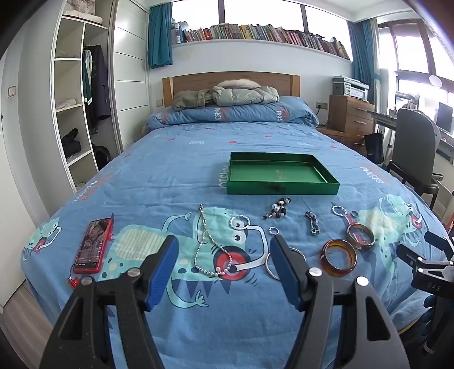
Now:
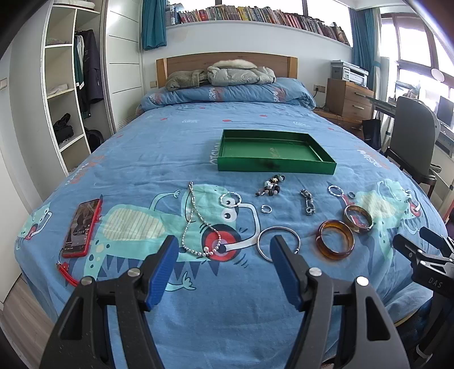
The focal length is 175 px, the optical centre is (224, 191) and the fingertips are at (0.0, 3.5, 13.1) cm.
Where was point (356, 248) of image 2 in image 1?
[358, 264]
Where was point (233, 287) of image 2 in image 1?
[244, 305]
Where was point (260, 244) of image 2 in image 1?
[269, 264]
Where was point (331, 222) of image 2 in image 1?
[335, 241]
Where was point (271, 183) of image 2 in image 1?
[278, 205]
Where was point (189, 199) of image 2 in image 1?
[200, 222]
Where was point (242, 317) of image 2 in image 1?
[252, 331]
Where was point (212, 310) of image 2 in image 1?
[224, 326]
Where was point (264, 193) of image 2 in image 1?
[271, 215]
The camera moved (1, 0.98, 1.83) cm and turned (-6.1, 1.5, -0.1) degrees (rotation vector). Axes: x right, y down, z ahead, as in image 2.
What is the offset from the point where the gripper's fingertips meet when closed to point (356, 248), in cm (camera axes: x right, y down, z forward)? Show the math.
In image 1: (358, 264)
Lens distortion: too large to triangulate
Estimated depth: about 22.3 cm
Right of the camera: about 22.5 cm
Down from the camera: about 9.8 cm
Offset = (right, down, depth) - fingertips = (22.5, 9.8, 22.3) - (0.0, 3.5, 13.1) = (22.5, 6.3, 9.2) cm
Is that point where the fingertips would close? no
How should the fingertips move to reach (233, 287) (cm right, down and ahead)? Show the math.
In image 1: (244, 305)
Lens distortion: too large to triangulate
Estimated depth: about 20.3 cm
Right of the camera: about 1.2 cm
Down from the camera: about 12.6 cm
Offset = (right, down, depth) - fingertips = (1.2, 12.6, 20.3) - (0.0, 3.5, 13.1) = (1.2, 9.1, 7.2) cm
Is that point where the fingertips would close? no
